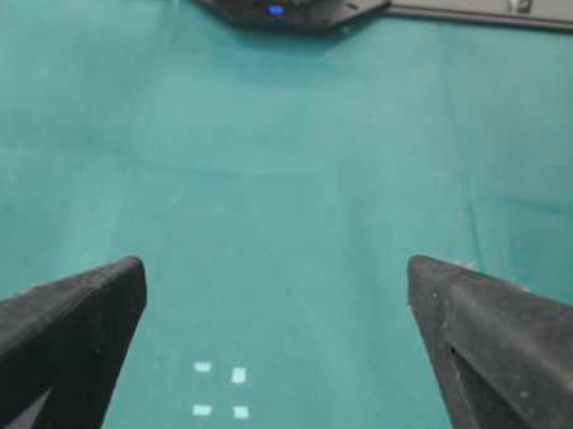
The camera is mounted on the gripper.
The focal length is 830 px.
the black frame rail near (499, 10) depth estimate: 74 centimetres
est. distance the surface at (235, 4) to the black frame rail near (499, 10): 24 centimetres
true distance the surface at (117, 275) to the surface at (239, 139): 45 centimetres
